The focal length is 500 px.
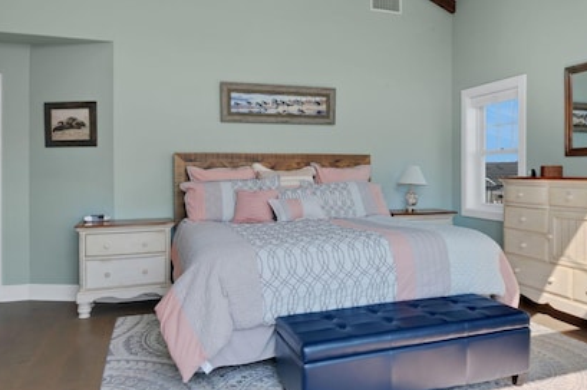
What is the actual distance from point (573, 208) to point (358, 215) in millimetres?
1702

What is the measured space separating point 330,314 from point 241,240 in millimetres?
742

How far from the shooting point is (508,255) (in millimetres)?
4210

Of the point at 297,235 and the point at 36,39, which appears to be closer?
the point at 297,235

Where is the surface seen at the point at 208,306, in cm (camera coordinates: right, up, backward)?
(-44, -58, -269)

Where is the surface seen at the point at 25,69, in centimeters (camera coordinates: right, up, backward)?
(-248, 117, -477)

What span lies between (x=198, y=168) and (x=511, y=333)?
3.13m

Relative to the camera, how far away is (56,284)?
15.9 ft

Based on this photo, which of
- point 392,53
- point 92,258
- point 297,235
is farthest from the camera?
point 392,53

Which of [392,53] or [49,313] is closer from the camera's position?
[49,313]

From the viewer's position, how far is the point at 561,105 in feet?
13.5

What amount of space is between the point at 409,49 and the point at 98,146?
11.2 feet

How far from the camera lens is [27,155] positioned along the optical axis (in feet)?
15.9

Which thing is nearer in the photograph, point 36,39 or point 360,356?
point 360,356

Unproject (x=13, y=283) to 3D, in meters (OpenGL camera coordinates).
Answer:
(-2.56, -0.80, -4.86)

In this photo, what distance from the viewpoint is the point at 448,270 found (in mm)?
3000

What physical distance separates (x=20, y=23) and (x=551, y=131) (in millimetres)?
4705

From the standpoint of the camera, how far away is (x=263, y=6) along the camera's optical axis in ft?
16.4

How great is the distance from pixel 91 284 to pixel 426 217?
10.5 ft

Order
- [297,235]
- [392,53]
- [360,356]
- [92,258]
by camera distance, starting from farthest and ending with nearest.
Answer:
[392,53]
[92,258]
[297,235]
[360,356]

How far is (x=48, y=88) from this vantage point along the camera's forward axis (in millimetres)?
4770

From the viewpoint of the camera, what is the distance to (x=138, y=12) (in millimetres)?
4655

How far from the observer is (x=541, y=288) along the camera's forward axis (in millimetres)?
3804
